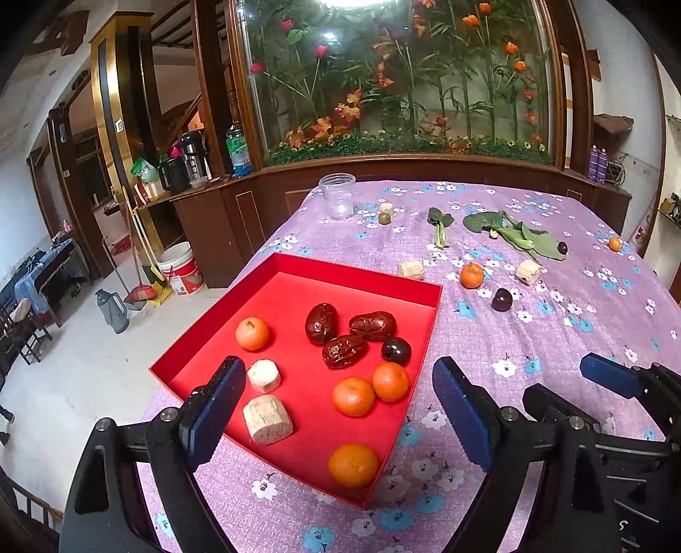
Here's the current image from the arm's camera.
Query: distance from camera to the bottle at (x=236, y=149)?
Result: 1.26 meters
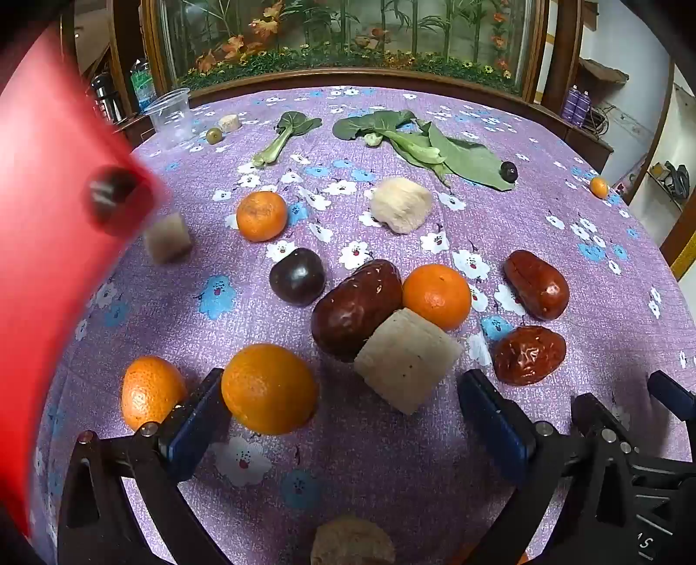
Query: distance from camera to the dark plum at (x=509, y=171)?
Result: 0.22 meters
